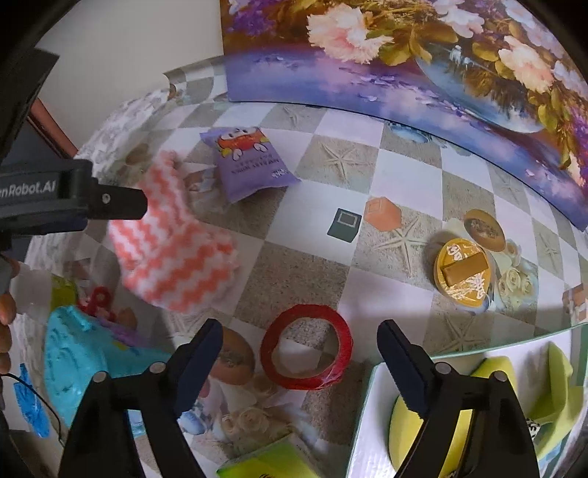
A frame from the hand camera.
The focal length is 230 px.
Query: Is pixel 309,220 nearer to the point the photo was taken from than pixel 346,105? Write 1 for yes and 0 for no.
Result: 1
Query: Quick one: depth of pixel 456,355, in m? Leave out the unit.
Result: 0.117
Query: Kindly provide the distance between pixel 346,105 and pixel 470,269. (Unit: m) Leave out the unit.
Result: 0.208
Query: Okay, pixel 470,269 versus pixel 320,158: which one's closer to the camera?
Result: pixel 470,269
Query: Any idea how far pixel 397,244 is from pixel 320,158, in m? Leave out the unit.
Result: 0.102
